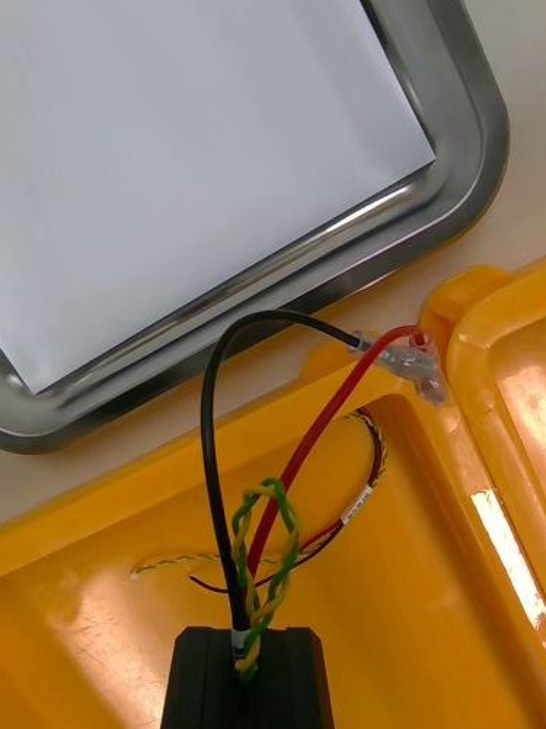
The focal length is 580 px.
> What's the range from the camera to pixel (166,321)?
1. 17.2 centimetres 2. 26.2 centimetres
2. 26.2 centimetres
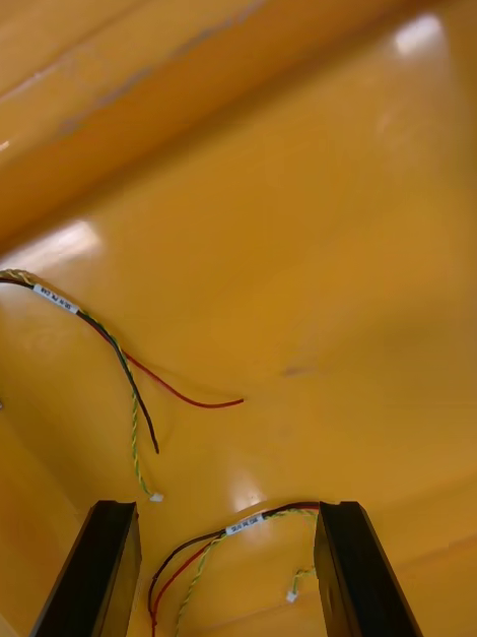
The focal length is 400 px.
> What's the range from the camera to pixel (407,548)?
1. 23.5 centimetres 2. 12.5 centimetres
1. 23.5 centimetres
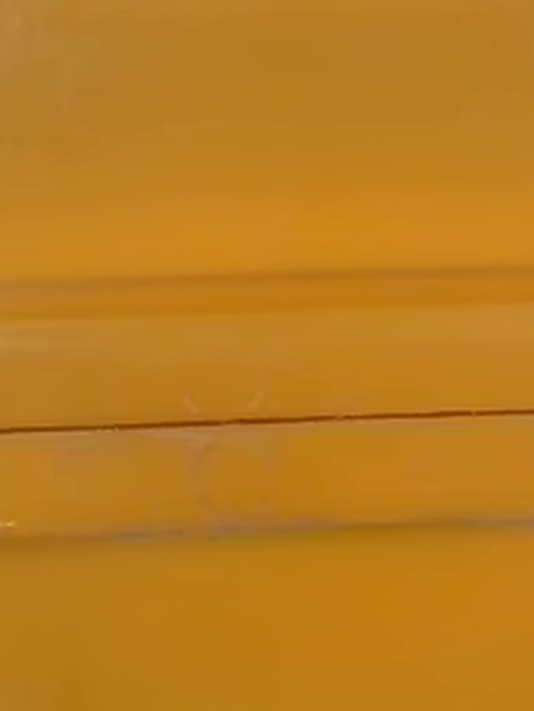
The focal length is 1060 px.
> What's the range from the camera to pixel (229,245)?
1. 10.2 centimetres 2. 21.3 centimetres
2. 21.3 centimetres
